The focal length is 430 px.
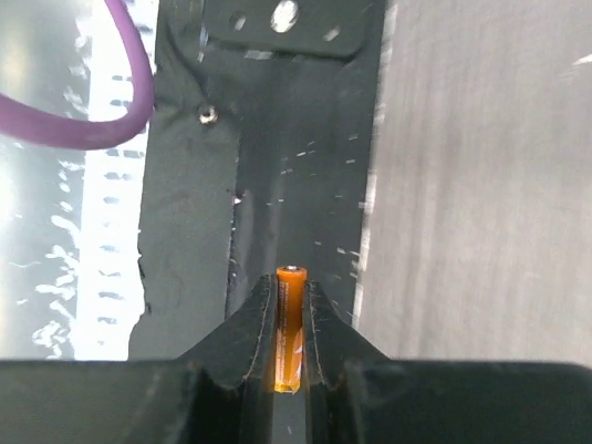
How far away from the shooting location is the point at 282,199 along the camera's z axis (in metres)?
0.20

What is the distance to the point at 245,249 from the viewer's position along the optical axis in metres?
0.20

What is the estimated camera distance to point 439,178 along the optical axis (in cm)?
19.9

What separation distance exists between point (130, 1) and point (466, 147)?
162 millimetres

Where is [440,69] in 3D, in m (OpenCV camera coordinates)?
(0.065, -0.069, 0.196)

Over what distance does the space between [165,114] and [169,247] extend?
59mm

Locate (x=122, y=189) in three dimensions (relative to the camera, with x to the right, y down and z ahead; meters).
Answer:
(-0.078, -0.014, 0.194)

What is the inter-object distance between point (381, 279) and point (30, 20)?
193 mm

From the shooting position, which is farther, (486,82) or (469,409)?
(486,82)

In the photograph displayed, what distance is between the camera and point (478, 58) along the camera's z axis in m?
0.20

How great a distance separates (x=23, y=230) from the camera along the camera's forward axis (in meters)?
0.19

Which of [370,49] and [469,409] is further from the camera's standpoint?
[370,49]

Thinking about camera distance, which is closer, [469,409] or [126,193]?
[469,409]

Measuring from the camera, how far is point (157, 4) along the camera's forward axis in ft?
0.62

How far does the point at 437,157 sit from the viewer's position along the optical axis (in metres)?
0.20

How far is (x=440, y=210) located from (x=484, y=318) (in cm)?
5.6

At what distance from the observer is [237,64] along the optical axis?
0.19m

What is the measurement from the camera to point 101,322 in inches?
7.76

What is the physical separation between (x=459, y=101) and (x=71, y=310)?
0.660 ft

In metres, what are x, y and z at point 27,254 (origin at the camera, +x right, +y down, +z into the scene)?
(-0.122, 0.015, 0.195)

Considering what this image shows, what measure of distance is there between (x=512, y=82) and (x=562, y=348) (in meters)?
0.13
